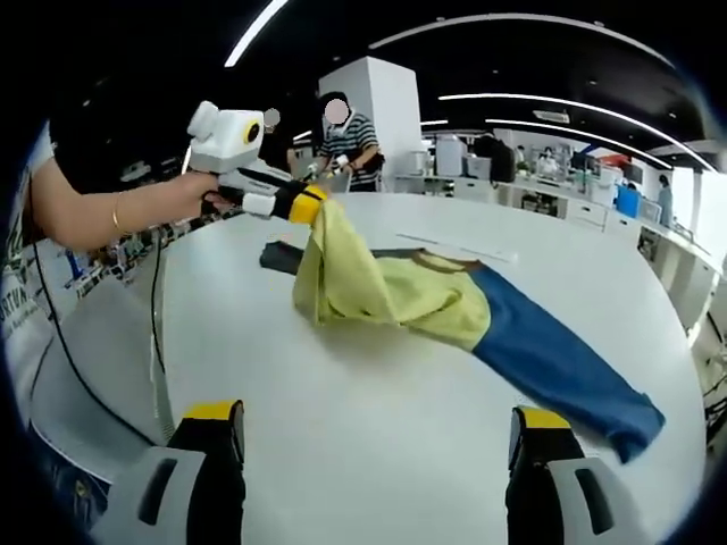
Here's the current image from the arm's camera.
Which is closer to where the photo was taken from, the white pillar located at <381, 97> or the round white table located at <375, 454>?
Answer:
round white table
Which is closer to where the photo was taken from, the point at <543, 139> or the striped shirt located at <350, 136>?
Answer:
striped shirt located at <350, 136>
Which is closer to where the photo was taken from, the point at <332, 176> or the point at <481, 301>?
Answer:
point at <481, 301>
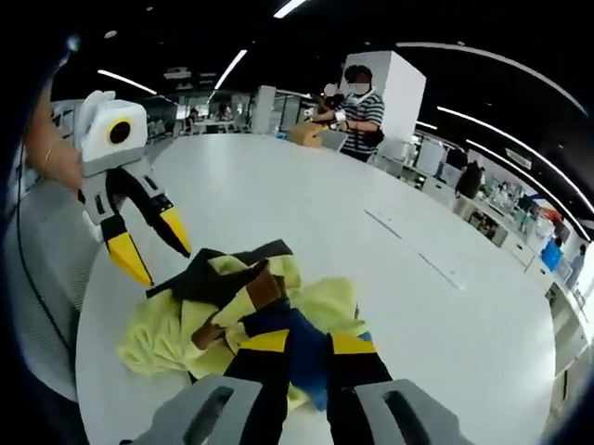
Which is closer to where the photo was taken from, the point at <422, 119> or the striped shirt located at <357, 111>?
Answer:
striped shirt located at <357, 111>
Which is closer to where the photo was taken from, the point at <445, 367> or the point at <457, 172>?
Answer:
point at <445, 367>
Which is closer to where the photo was taken from, the point at <247, 336> or the point at <260, 343>?
Answer:
point at <260, 343>
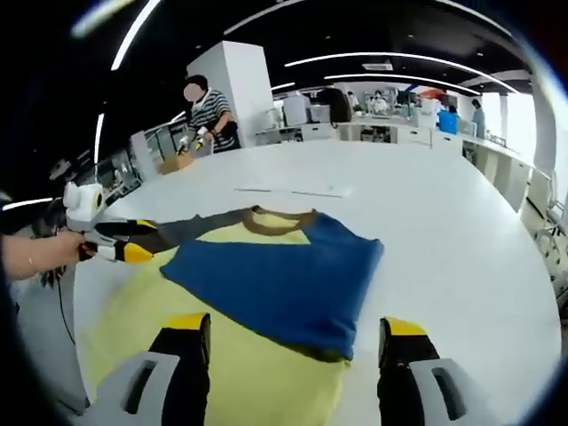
Which is closer to where the photo was taken from, the blue sleeve located at <279, 282> or the striped shirt located at <209, 112>?
Answer:
blue sleeve
Which is closer to where the photo was taken from, the thin white strip located at <293, 191> or the point at <169, 315>?
Answer:
point at <169, 315>
Which is closer to where the photo was taken from, the point at <360, 335> or the point at <145, 143>?
Answer:
point at <360, 335>
